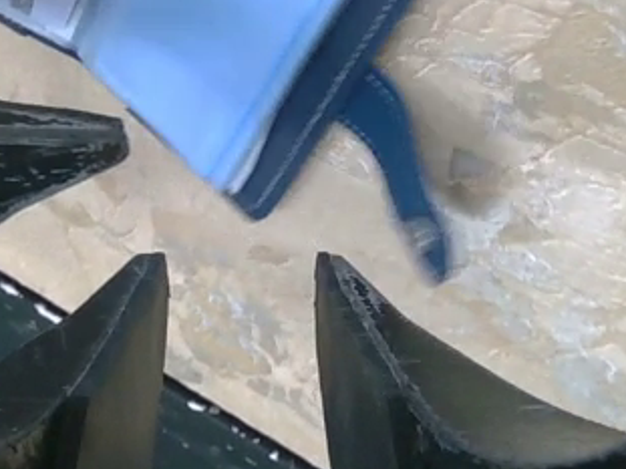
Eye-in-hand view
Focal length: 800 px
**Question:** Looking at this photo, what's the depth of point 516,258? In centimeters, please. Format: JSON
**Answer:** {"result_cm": 21.9}

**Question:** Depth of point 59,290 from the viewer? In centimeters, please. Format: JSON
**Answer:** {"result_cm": 30.3}

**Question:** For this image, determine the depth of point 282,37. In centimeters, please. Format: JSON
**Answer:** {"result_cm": 20.8}

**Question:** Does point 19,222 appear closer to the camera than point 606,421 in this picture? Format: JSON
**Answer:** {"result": false}

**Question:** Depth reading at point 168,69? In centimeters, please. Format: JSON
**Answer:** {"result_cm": 23.0}

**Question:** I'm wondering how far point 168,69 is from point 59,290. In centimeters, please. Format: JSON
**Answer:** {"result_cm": 11.6}

